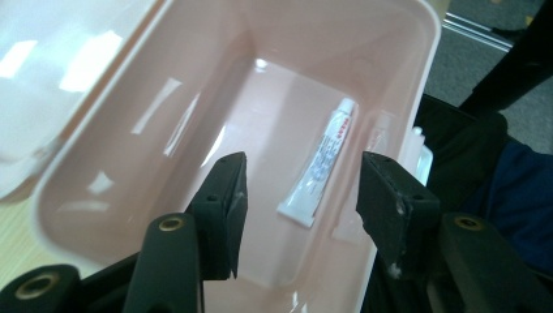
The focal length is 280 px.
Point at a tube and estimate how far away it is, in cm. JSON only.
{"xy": [320, 162], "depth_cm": 26.2}
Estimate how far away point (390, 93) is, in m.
0.23
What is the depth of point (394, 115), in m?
0.19
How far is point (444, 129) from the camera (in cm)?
34.6
